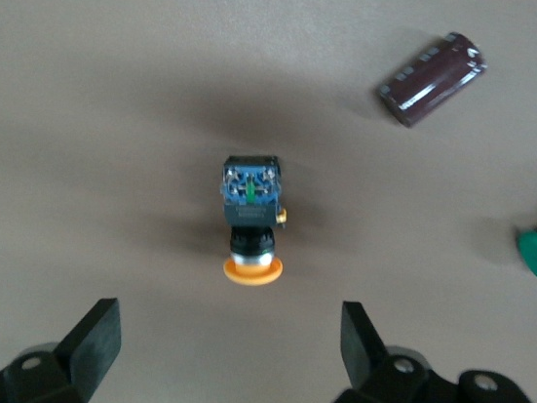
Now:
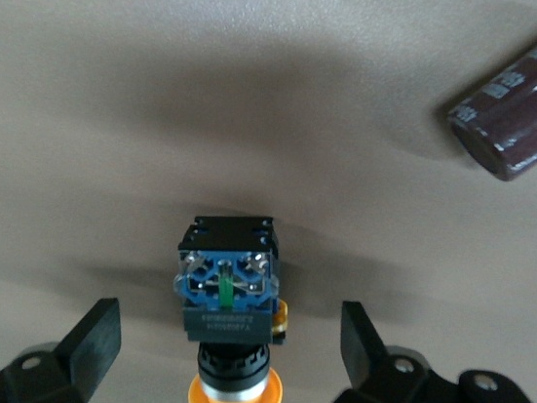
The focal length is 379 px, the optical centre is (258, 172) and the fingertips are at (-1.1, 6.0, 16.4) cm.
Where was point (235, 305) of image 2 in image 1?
[255, 202]
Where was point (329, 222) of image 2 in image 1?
[312, 159]
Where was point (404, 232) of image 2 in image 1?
[357, 166]
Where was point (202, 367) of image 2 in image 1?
[233, 245]
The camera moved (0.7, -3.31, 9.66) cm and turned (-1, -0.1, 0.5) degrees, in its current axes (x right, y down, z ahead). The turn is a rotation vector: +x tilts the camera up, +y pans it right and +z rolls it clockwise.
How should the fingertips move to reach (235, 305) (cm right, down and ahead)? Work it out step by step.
In image 1: (255, 202)
Lens distortion: small
Corrected for the turn = (255, 202) rotated by (1, 0.1, -0.5) degrees = (256, 195)
Shift in y = 195 - 305 = -110 px
Pixels from centre = 195 - 172 = 23 px
Depth = (focal length · move down - pixels from centre · move ahead) / shift = (379 · (-3.31) - 23 · 9.66) / (-110) = (-1254.49 - 222.18) / (-110) = -1476.67 / (-110) = 13.4 cm
Right of the camera = (x - centre x) · depth / focal length = (235 - 258) · 13.4 / 379 = -0.8 cm
Down from the camera = (y - centre y) · depth / focal length = (305 - 172) · 13.4 / 379 = 4.7 cm
From the fingertips = (right, down, depth) - fingertips = (-0.8, 4.7, 13.4) - (-1.1, 6.0, 16.4) = (0.3, -1.3, -3.0) cm
Is that point where the fingertips would close? maybe
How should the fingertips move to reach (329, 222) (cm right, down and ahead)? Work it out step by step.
In image 1: (312, 159)
Lens distortion: small
Corrected for the turn = (312, 159) rotated by (1, 0.1, -0.5) degrees = (313, 152)
Shift in y = 152 - 222 = -70 px
Pixels from centre = 152 - 172 = -20 px
Depth = (focal length · move down - pixels from centre · move ahead) / shift = (379 · (-3.31) - (-20) · 9.66) / (-70) = (-1254.49 - (-193.2)) / (-70) = -1061.29 / (-70) = 15.2 cm
Right of the camera = (x - centre x) · depth / focal length = (329 - 258) · 15.2 / 379 = 2.8 cm
Down from the camera = (y - centre y) · depth / focal length = (222 - 172) · 15.2 / 379 = 2.0 cm
From the fingertips = (right, down, depth) - fingertips = (2.8, 2.0, 15.2) - (-1.1, 6.0, 16.4) = (3.9, -4.0, -1.2) cm
Is that point where the fingertips would close? no
